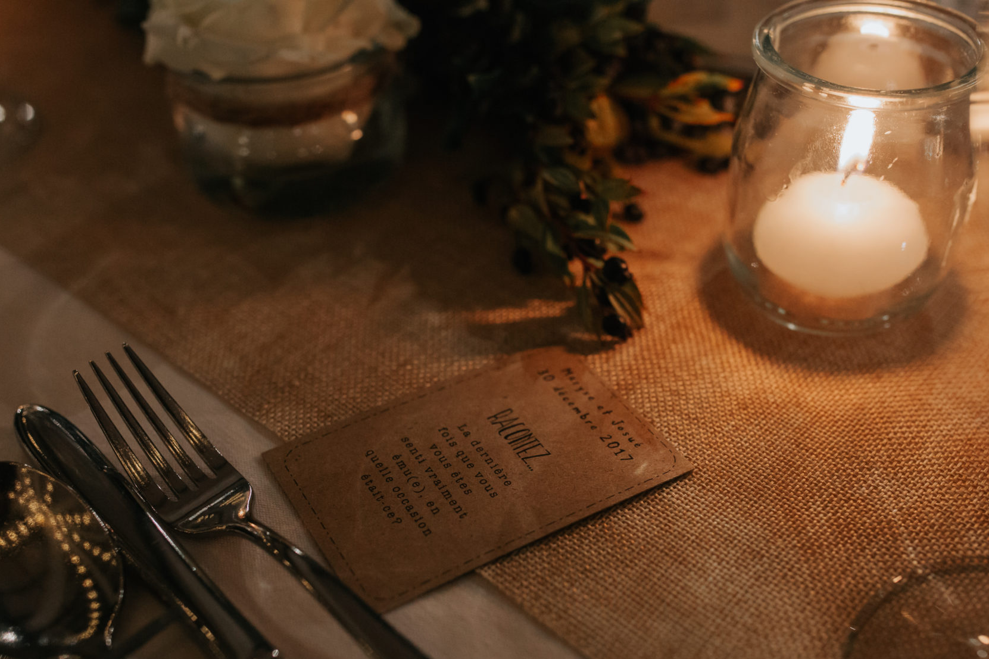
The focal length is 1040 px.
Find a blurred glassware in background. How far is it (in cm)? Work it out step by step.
Location: (292, 133)
Opposite edges: (181, 143), (403, 123)
Apparent size = sqrt((403 - 181)^2 + (143 - 123)^2) = 223 px
True size ≈ 6.7 cm
Distance from the camera = focal length * true size / apparent size = 1040 * 6.7 / 223 = 31.2 cm
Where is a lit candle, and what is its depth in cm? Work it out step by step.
Location: (842, 227)
Opposite edges: (764, 264), (906, 195)
Apparent size = sqrt((906 - 764)^2 + (264 - 195)^2) = 158 px
True size ≈ 3.9 cm
Distance from the camera = focal length * true size / apparent size = 1040 * 3.9 / 158 = 25.7 cm
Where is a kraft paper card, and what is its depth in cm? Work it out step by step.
Location: (467, 473)
Opposite edges: (302, 517), (646, 422)
Apparent size = sqrt((646 - 302)^2 + (517 - 422)^2) = 357 px
True size ≈ 8.3 cm
Distance from the camera = focal length * true size / apparent size = 1040 * 8.3 / 357 = 24.2 cm
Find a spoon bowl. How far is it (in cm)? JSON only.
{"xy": [13, 564], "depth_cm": 21.1}
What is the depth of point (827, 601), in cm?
21.8
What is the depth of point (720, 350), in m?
0.279
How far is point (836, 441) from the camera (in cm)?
25.2
